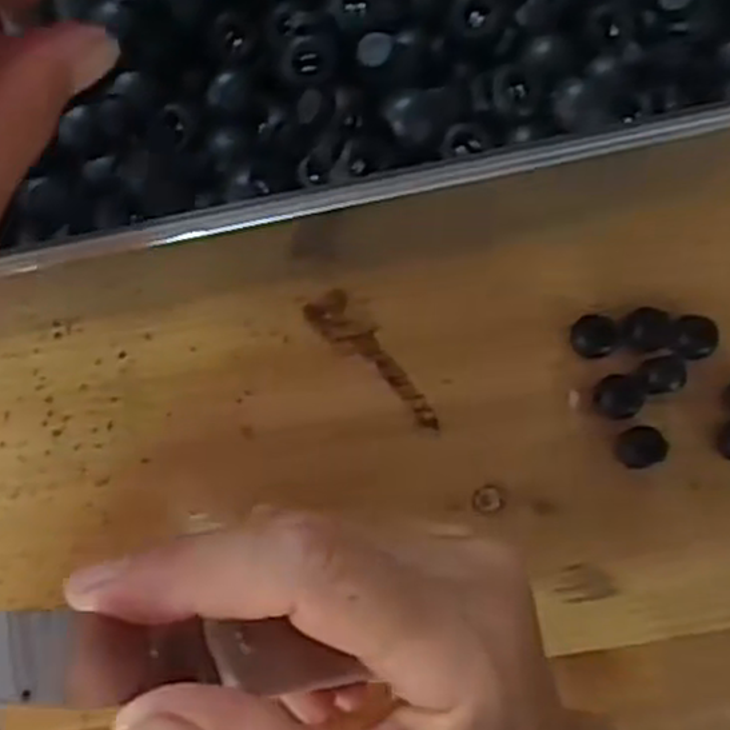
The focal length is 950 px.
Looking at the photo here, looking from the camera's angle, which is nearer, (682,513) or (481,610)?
(481,610)

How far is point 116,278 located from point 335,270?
0.263 ft

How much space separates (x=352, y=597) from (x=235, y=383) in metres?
0.176

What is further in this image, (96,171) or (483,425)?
(483,425)

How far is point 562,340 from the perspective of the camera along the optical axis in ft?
1.139

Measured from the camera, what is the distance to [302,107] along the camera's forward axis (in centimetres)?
23.3

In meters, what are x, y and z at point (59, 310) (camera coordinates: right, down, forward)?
(-0.112, -0.020, 0.340)

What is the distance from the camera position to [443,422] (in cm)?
34.4

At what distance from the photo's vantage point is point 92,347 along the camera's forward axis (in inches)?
13.39

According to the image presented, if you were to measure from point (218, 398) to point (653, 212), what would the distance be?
0.172m

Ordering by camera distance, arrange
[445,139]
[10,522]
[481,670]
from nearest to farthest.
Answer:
[481,670]
[445,139]
[10,522]

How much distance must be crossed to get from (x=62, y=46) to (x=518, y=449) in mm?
217

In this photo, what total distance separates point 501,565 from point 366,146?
102 millimetres

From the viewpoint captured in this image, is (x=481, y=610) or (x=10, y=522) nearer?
(x=481, y=610)

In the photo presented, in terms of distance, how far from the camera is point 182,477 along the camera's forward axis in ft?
1.103

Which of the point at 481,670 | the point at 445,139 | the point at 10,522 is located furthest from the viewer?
the point at 10,522

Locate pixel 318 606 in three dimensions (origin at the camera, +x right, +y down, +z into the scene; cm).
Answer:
(-0.9, 4.5, 17.6)

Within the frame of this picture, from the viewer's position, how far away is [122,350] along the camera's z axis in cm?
34.0

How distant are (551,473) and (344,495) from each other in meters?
0.074

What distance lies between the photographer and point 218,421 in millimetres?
340

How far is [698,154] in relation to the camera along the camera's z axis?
1.161ft

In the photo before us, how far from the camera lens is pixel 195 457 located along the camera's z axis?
1.108 ft

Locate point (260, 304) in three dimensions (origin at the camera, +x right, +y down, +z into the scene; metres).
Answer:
(-0.038, -0.022, 0.345)
